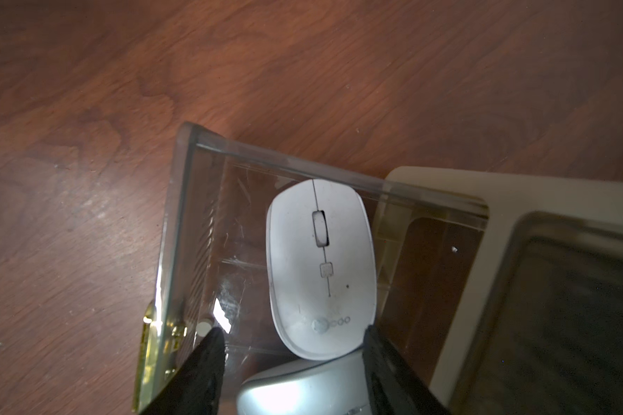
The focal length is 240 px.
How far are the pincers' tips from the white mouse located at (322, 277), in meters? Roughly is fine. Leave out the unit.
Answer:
0.03
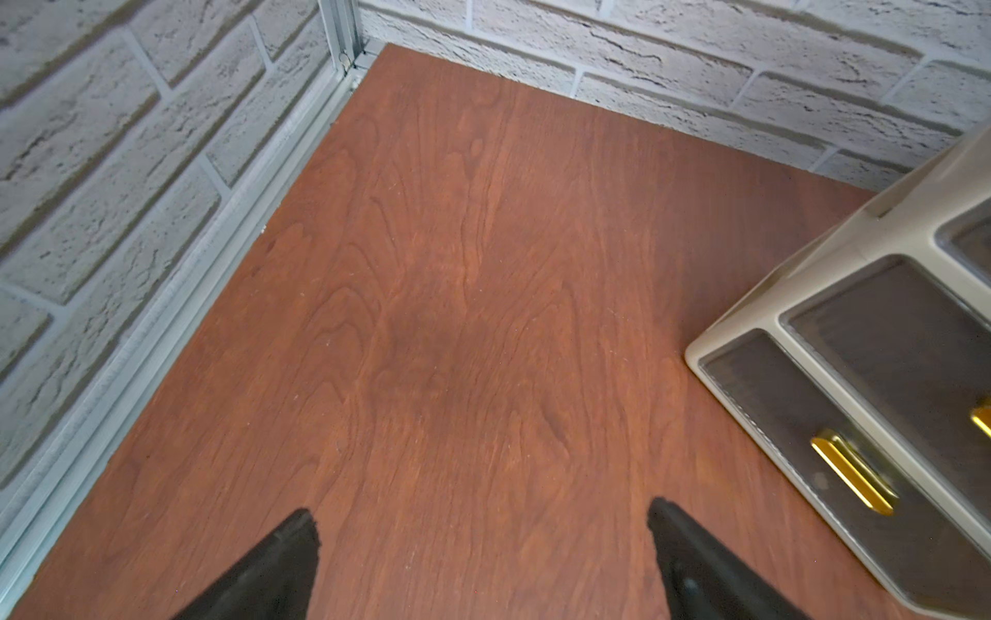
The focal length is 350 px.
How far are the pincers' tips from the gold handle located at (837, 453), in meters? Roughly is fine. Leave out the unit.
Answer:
0.25
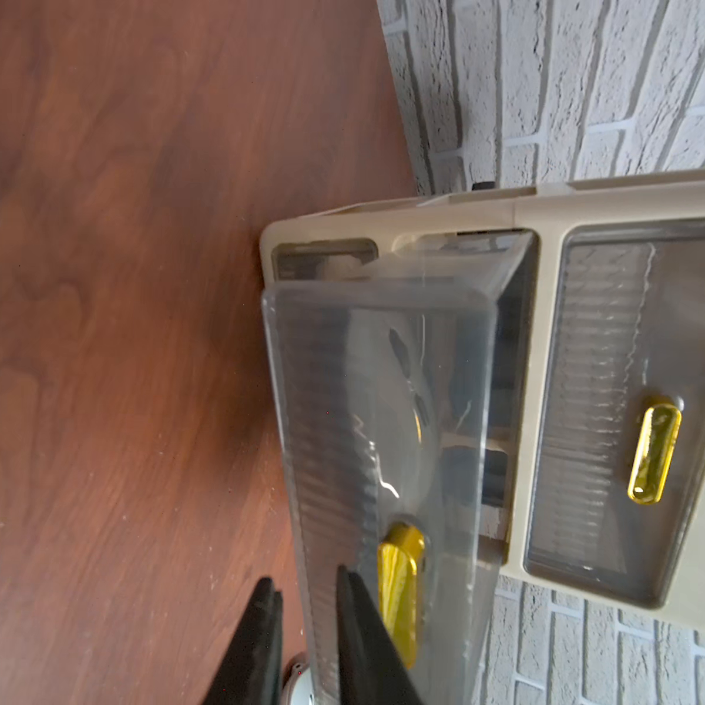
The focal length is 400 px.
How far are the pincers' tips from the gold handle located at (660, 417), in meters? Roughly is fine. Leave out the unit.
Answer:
0.18
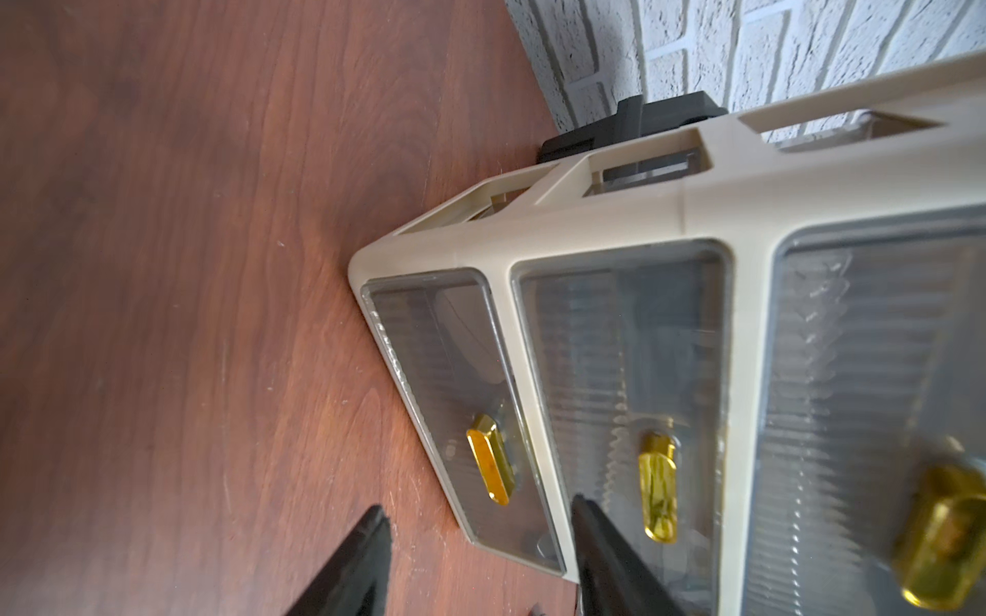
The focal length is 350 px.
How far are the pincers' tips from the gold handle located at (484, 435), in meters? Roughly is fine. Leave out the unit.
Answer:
0.07
